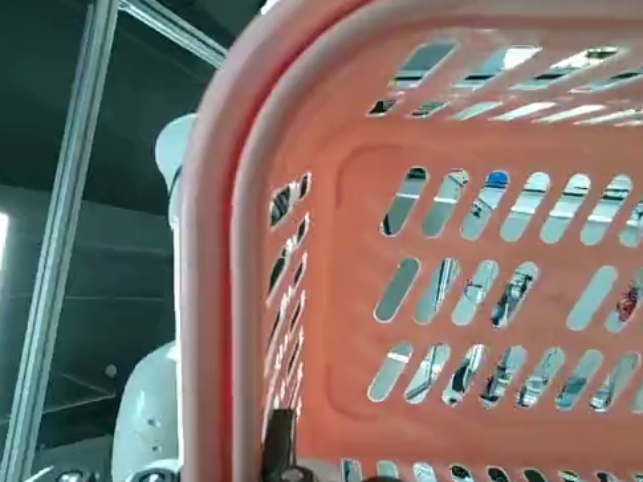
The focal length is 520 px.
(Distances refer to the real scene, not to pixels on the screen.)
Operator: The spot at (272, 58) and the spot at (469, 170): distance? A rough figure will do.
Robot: approx. 16 centimetres
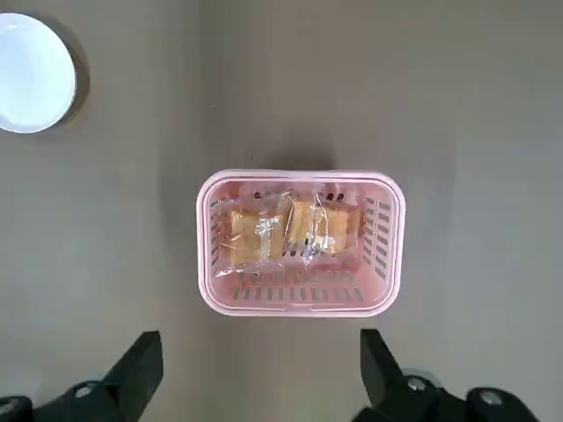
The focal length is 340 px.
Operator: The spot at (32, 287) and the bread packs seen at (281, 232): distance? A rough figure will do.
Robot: approx. 49 centimetres
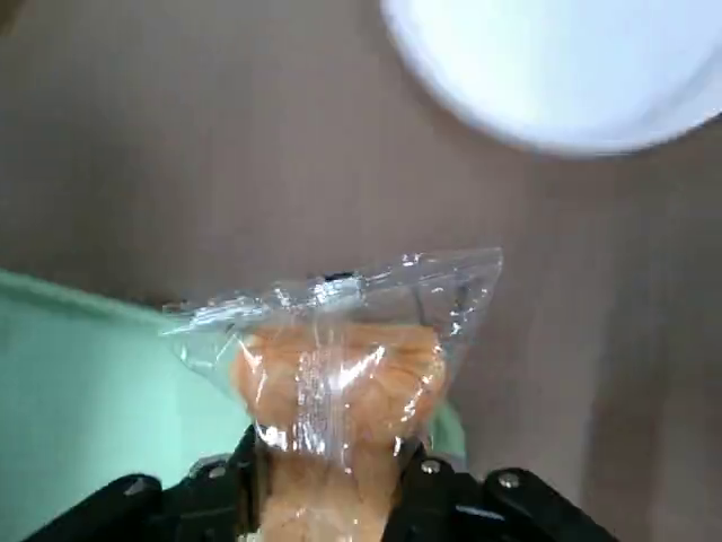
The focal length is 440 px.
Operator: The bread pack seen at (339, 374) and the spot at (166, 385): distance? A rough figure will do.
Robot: approx. 14 centimetres
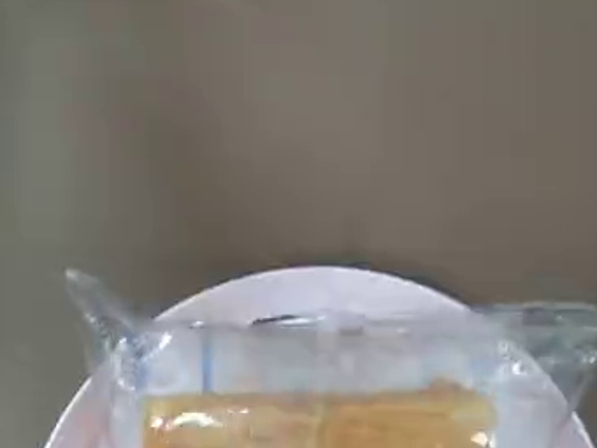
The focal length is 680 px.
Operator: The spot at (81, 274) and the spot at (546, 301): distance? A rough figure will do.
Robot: approx. 16 centimetres
